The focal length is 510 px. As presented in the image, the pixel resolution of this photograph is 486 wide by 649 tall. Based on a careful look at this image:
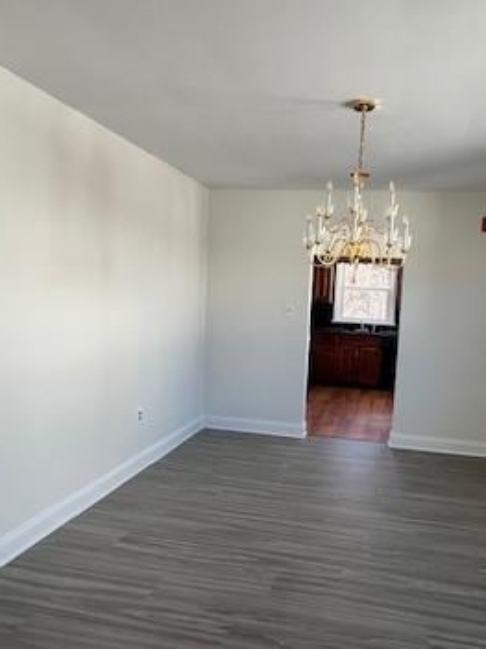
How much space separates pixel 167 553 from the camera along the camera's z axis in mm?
3005

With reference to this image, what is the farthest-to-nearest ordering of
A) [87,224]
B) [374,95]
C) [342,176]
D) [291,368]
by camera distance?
1. [291,368]
2. [342,176]
3. [87,224]
4. [374,95]

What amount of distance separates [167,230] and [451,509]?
10.8ft

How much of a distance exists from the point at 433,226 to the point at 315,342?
3889 millimetres

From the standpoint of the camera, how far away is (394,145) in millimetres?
3479

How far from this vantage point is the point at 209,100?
2945 millimetres

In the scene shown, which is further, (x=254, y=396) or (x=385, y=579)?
(x=254, y=396)

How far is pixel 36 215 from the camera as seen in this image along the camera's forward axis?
3072 millimetres

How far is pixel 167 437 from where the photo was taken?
4897mm

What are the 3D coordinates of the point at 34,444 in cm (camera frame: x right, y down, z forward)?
(-120, 72, 314)

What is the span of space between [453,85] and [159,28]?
1.37 m

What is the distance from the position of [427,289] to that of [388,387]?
3.61 metres

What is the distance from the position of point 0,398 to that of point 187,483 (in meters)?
1.72

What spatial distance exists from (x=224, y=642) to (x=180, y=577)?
0.59 meters

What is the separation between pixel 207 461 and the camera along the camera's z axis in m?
4.64

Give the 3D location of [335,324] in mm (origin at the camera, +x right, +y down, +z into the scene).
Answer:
(1664, 23, 8945)

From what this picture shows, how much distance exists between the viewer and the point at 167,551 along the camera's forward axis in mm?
3027

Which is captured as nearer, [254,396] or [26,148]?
[26,148]

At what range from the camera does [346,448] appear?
5.09 meters

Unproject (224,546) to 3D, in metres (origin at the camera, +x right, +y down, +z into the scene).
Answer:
(-0.10, 1.36, 3.09)

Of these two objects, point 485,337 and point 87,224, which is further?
point 485,337

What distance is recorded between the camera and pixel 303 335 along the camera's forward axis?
5.41m

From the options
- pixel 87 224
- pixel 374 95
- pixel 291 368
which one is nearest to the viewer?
pixel 374 95
